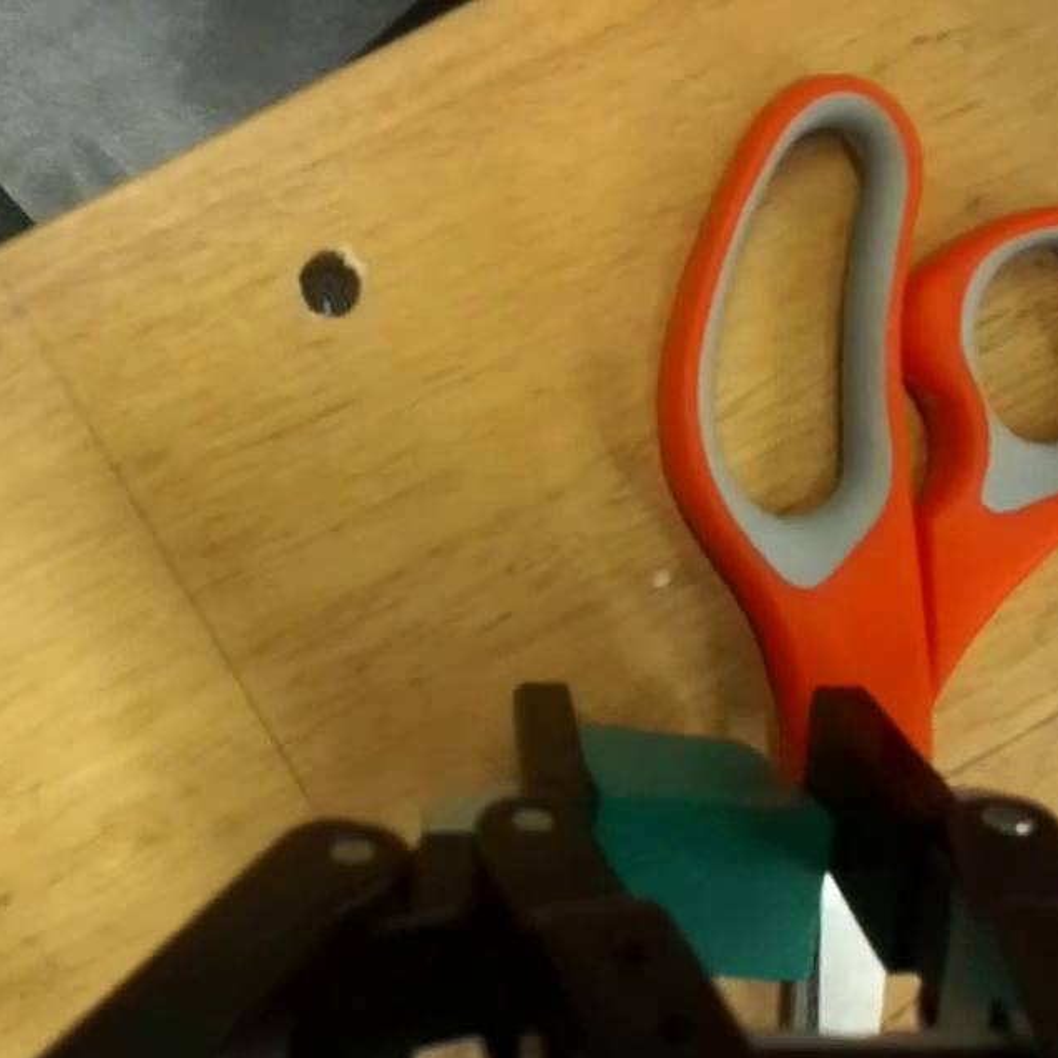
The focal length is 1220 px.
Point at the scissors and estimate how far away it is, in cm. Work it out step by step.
Pixel: (874, 578)
Edges: (666, 341), (1054, 549)
Size in the image = √((1054 − 666)² + (549 − 341)²) = 440 px
Actual size ≈ 6.9 cm
Depth = focal length × actual size / size in the image = 1220 × 6.9 / 440 = 19.1 cm
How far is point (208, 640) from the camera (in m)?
0.183
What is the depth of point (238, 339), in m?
0.177
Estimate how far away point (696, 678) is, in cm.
19.5
